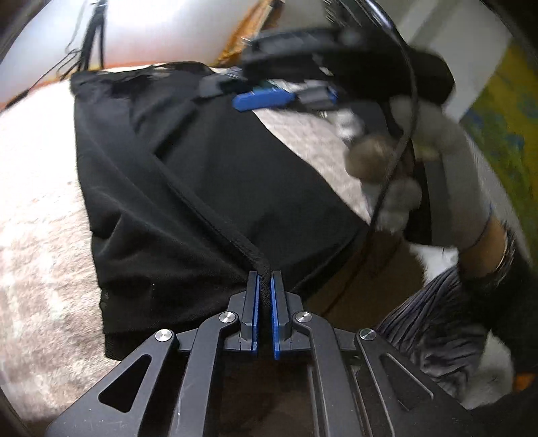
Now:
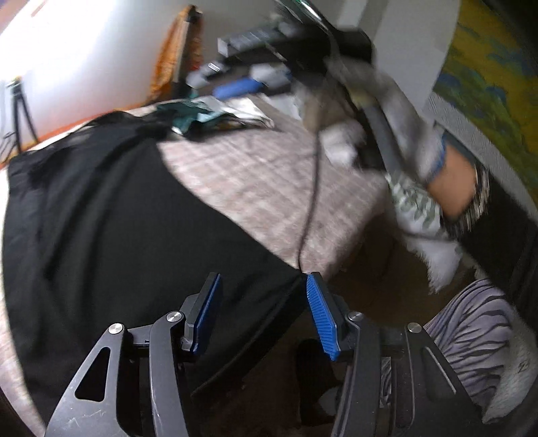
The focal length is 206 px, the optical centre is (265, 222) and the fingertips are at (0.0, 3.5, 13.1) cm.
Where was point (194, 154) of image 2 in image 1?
[273, 118]
